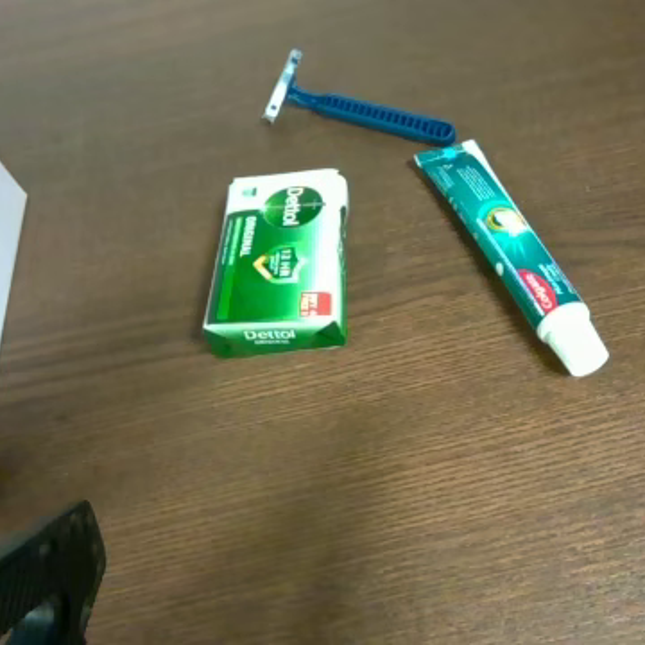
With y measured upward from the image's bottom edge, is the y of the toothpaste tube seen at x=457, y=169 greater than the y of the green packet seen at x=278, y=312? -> yes
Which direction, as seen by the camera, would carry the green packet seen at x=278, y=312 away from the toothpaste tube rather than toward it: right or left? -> left
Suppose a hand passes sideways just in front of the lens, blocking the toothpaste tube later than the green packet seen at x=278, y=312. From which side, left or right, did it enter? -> left
